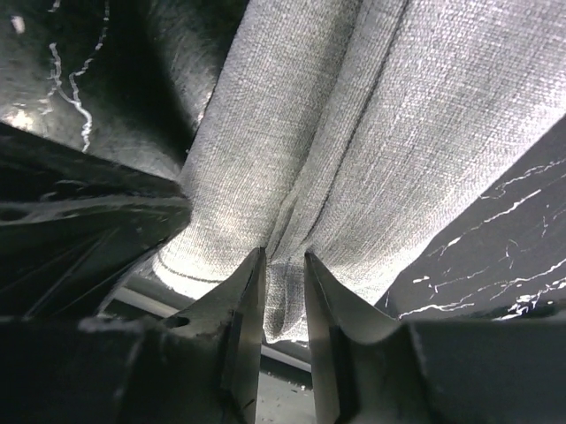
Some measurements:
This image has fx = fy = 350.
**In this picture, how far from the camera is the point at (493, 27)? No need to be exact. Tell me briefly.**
Somewhere near 8 centimeters.

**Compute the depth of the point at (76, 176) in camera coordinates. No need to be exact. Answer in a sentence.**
The depth is 8 centimeters.

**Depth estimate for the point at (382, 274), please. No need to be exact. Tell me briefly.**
14 centimeters, roughly.

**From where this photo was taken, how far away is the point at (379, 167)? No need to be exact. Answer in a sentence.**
I'd estimate 11 centimeters.

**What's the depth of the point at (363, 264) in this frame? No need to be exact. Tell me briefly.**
14 centimeters, roughly.

